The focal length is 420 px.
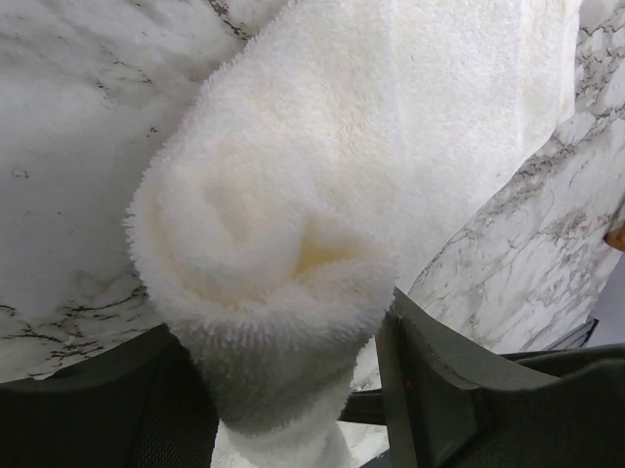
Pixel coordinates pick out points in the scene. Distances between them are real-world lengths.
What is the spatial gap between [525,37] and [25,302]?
22.7 cm

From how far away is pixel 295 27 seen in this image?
0.13 m

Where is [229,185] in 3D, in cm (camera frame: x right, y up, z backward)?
(-2.1, 1.2, -11.0)

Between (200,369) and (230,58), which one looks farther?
(230,58)

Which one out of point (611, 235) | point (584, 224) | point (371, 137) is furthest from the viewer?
point (611, 235)

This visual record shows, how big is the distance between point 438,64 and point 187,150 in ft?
0.36

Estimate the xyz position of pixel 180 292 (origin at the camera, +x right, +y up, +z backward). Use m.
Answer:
(-0.029, -0.013, -0.095)

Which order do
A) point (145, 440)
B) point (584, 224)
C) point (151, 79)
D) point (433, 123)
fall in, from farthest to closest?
point (584, 224) > point (433, 123) > point (151, 79) > point (145, 440)

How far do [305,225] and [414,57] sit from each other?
0.08m

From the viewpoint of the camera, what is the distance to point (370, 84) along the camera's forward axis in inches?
5.79

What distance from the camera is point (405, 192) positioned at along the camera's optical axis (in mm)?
189

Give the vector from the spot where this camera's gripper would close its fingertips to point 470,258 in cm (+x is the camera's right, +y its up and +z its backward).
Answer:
(11.4, 0.3, -14.7)

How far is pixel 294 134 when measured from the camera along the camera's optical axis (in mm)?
133

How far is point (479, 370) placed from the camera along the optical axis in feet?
0.23

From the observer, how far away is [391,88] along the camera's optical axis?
155 mm

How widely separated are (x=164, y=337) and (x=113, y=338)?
0.200 ft

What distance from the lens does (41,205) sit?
0.11 m

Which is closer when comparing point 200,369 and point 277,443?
point 200,369

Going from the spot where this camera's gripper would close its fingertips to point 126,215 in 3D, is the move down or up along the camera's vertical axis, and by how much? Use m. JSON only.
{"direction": "up", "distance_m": 0.026}

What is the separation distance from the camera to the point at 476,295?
1.097 feet

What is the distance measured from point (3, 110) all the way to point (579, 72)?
12.59 inches

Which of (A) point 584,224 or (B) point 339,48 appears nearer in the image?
(B) point 339,48

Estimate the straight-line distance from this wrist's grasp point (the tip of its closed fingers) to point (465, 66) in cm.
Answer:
11.6

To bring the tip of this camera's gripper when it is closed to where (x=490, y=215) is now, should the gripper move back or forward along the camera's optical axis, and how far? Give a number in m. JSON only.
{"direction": "forward", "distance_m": 0.139}

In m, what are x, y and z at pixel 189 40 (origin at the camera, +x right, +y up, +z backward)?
(-0.034, 0.053, -0.118)

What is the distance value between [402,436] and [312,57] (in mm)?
109

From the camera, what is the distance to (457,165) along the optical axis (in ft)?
0.68
